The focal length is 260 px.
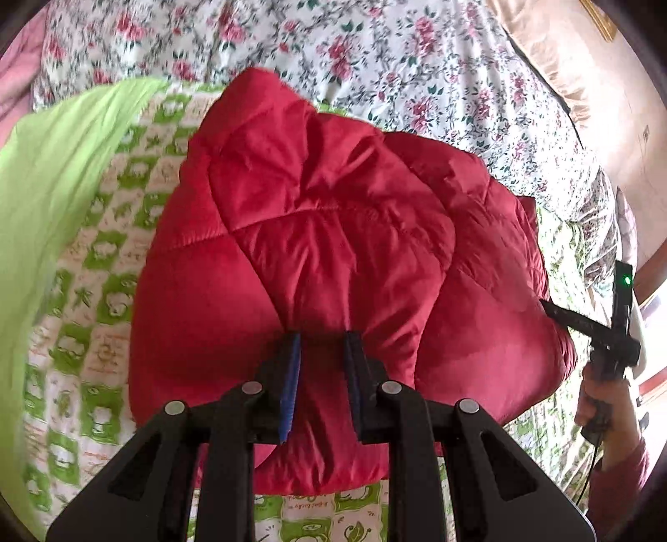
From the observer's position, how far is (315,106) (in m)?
0.279

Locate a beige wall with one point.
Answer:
(604, 104)

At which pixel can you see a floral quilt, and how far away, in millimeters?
[417, 62], 234 millimeters

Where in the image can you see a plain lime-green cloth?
(50, 175)

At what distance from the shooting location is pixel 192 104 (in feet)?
0.759

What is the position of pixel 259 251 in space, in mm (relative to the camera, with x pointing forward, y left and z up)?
(126, 31, 10)

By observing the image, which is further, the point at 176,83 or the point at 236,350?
the point at 176,83

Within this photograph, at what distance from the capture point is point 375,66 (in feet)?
0.799

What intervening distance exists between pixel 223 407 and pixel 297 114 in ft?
0.631

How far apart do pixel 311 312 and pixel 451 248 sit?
4.33 inches

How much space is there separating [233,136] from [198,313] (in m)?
0.118

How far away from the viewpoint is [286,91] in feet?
0.548

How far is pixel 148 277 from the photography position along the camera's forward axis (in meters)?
0.108

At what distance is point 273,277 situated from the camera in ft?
0.403

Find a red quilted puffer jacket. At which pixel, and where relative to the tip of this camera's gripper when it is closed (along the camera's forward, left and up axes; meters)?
(333, 233), offset (0.012, -0.007, 0.057)

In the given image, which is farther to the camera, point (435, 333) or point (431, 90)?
point (431, 90)

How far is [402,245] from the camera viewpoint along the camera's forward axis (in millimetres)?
148

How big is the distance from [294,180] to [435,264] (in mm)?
103

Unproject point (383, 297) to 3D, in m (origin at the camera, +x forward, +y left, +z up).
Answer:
(0.130, -0.032, -0.013)

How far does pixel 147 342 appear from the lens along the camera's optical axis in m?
0.095

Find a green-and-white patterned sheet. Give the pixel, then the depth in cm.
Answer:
(104,258), 16.7 cm

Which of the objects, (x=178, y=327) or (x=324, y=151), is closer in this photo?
(x=178, y=327)
